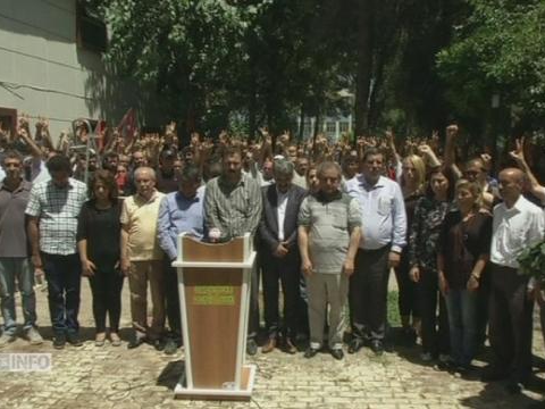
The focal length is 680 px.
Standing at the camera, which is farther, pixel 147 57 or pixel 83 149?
pixel 147 57

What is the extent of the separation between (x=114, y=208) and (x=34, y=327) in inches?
62.2

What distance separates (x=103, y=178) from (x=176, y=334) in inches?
68.8

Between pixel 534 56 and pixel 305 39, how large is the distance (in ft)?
37.2

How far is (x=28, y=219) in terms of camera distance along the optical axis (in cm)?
693

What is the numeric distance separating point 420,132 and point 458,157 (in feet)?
64.6

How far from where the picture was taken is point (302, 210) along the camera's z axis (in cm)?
656

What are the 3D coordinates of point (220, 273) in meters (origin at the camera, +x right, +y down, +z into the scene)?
(-0.41, 0.55, 5.45)

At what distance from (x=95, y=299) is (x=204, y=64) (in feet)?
36.8

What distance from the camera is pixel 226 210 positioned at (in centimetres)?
655

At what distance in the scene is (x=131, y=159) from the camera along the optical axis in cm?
1011

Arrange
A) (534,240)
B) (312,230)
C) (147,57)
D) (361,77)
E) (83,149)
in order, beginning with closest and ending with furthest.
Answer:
(534,240) < (312,230) < (83,149) < (147,57) < (361,77)

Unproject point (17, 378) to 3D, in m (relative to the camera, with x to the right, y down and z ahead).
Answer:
(-2.27, 1.55, 6.09)

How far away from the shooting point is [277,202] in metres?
6.79

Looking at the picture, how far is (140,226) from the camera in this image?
681cm

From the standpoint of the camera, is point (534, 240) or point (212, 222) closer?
point (534, 240)

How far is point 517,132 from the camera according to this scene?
16.4 metres

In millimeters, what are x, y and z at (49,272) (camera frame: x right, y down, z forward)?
(-2252, 682, 6891)

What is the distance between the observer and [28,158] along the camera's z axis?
8823 mm

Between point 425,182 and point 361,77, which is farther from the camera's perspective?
point 361,77

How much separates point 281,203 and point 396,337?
198 centimetres

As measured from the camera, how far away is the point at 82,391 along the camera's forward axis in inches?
228

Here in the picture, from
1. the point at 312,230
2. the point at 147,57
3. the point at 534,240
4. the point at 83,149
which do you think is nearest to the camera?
the point at 534,240
